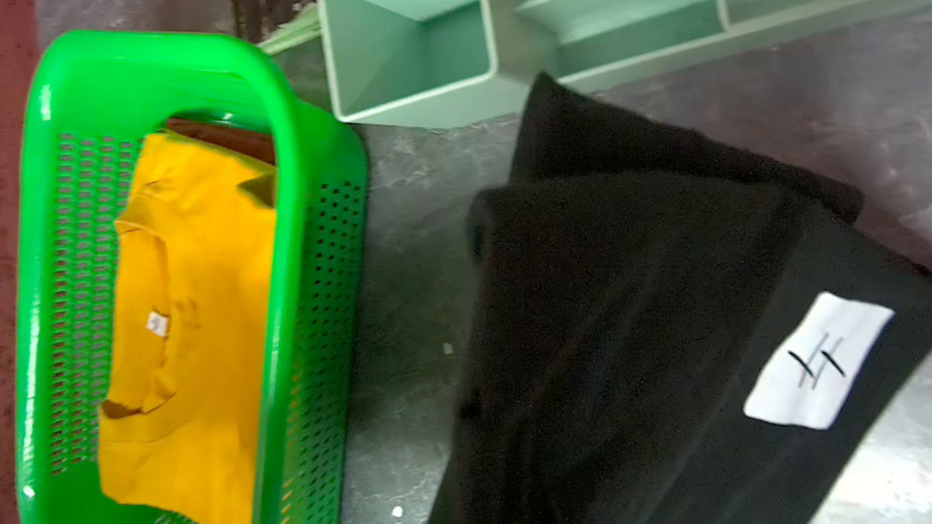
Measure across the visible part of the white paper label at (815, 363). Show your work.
Physical span ≈ 4.7 cm
Opposite edges: (782, 424), (851, 300)
Span in pixels = √((851 − 782)² + (424 − 300)²) = 142 px
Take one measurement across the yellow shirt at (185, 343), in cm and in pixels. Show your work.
Physical span ≈ 26.7 cm
Opposite edges: (172, 511), (201, 142)
Span in pixels = √((201 − 172)² + (511 − 142)²) = 370 px
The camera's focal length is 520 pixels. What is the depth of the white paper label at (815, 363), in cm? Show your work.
Distance = focal length × physical span / span in pixels = 520 × 4.7 / 142 = 17.2 cm
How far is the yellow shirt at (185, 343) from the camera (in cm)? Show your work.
Distance = focal length × physical span / span in pixels = 520 × 26.7 / 370 = 37.5 cm
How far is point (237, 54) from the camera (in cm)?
25.5
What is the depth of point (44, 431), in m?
0.384
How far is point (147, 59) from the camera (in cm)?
29.5
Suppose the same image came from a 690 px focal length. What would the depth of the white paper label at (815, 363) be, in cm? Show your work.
Distance = focal length × physical span / span in pixels = 690 × 4.7 / 142 = 22.8 cm
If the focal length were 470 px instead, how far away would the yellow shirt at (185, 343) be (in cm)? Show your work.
Distance = focal length × physical span / span in pixels = 470 × 26.7 / 370 = 33.9 cm
